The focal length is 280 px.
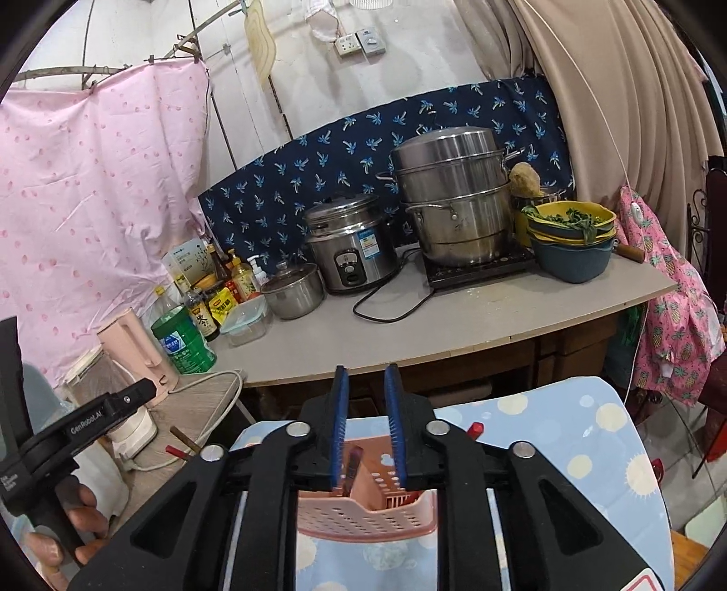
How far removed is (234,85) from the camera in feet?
2.730

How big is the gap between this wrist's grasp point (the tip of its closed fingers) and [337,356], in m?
0.452

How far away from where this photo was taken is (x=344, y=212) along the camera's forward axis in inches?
28.26

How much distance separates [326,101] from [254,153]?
366mm

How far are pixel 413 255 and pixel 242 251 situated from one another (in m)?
0.708

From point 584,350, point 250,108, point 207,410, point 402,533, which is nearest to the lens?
point 402,533

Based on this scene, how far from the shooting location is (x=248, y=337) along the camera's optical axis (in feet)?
2.448

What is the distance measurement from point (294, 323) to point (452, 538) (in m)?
0.770

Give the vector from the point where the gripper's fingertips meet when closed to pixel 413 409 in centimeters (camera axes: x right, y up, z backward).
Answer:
(1.5, 0.3, 4.2)

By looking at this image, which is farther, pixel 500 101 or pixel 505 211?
pixel 500 101

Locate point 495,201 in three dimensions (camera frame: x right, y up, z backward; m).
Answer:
(0.296, 0.237, -0.560)

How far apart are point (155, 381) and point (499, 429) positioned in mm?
749

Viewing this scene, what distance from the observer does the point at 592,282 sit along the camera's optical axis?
48.3 cm

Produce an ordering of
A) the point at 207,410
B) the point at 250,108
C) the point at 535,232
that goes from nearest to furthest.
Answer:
the point at 207,410 < the point at 535,232 < the point at 250,108

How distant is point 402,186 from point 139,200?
2.920 ft

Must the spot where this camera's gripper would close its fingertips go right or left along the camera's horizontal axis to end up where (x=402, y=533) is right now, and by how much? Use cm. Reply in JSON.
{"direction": "right", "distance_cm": 4.1}

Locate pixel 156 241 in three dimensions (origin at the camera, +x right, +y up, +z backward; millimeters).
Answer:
(-766, 234, -806)

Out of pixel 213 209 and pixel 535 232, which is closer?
pixel 535 232

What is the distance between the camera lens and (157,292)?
2.580 feet

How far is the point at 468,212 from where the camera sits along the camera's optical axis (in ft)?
1.846

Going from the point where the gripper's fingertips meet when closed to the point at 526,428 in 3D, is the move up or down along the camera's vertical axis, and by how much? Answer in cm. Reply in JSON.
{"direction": "down", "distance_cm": 13.3}

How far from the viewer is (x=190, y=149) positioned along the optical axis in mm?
860

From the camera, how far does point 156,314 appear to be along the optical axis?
30.39 inches

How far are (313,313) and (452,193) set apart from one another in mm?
492

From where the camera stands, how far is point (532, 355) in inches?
23.75

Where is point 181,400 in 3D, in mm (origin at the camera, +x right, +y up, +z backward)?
(-439, -225, -539)
